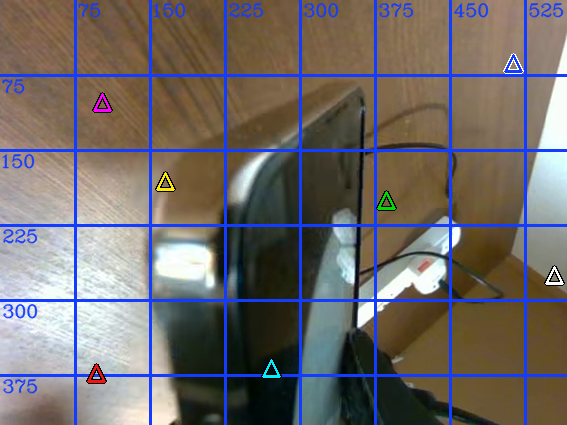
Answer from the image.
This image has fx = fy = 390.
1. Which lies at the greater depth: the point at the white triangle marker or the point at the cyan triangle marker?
The point at the white triangle marker
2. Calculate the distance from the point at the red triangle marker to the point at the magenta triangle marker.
About 25 cm
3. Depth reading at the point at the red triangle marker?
About 35 cm
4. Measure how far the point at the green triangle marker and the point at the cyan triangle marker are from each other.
About 39 cm
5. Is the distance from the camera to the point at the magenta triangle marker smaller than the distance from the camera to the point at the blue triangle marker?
Yes
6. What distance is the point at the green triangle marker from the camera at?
About 43 cm
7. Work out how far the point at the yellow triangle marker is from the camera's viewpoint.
About 27 cm
